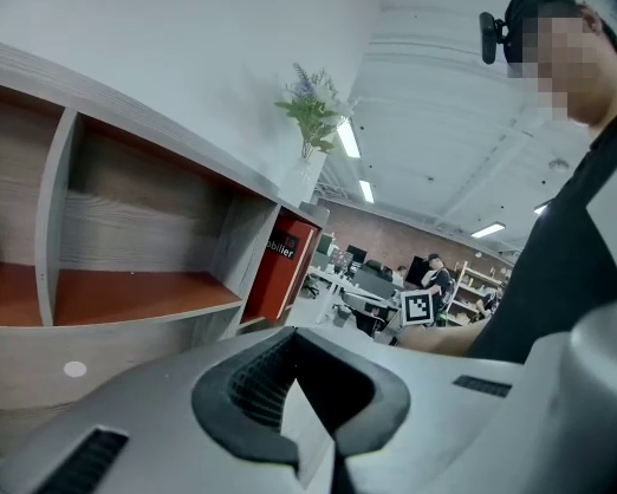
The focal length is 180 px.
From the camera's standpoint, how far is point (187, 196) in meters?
0.285

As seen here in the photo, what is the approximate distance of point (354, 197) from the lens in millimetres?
5074

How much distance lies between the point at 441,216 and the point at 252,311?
4.954 m

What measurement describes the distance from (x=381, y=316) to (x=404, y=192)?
4.135 m

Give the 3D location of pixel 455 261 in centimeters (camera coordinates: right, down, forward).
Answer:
(406.2, 42.8, 422.5)

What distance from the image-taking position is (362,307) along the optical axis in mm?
365

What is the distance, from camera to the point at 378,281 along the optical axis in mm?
2803

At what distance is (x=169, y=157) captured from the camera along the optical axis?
18.1 cm

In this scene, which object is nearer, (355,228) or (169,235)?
(169,235)

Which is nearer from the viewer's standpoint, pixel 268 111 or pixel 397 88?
pixel 268 111

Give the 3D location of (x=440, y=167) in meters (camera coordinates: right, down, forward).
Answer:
(2.123, -1.249, 2.382)

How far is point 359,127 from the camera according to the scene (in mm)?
2312

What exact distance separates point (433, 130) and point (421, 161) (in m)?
0.748

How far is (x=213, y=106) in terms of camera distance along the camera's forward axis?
0.248 meters

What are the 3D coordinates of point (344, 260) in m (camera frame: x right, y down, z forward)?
(0.609, 0.230, 2.995)

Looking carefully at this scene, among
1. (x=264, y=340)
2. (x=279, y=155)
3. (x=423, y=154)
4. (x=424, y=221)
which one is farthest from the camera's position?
(x=424, y=221)

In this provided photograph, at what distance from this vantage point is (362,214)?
206.50 inches

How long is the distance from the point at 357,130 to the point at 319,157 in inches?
94.36

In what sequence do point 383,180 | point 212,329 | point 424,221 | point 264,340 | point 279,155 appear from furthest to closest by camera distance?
point 424,221 > point 383,180 > point 279,155 > point 212,329 > point 264,340

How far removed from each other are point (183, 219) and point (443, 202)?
446.8 cm

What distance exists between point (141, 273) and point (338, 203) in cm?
561.3

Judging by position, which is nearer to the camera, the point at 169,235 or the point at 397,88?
the point at 169,235

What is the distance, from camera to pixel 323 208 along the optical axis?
0.558 meters
